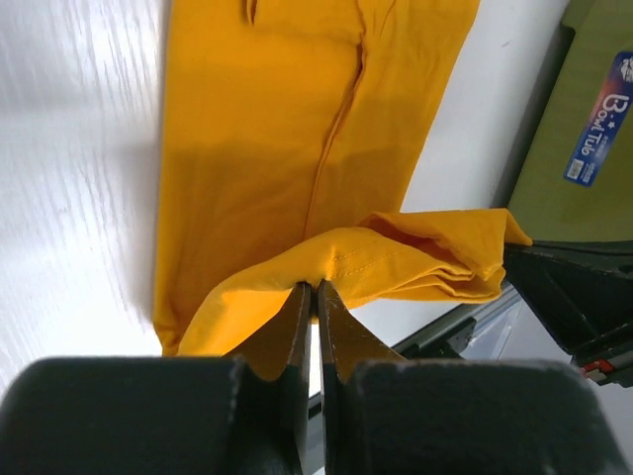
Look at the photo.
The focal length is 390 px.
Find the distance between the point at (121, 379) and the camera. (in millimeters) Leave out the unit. 34
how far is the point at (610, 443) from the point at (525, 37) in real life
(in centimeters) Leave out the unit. 41.5
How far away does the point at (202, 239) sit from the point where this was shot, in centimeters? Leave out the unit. 23.5
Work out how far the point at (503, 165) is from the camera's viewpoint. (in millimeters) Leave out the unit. 437
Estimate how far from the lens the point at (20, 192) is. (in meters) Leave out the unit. 0.175
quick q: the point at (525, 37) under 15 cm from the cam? no
